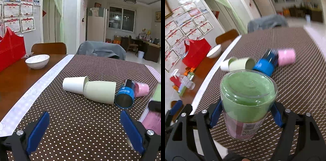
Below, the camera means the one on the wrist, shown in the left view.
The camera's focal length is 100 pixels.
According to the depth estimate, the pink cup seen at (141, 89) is 34.3 centimetres from the camera.
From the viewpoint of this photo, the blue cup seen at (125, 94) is 30.1 centimetres away.
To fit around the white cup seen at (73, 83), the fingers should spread 5.9 centimetres.
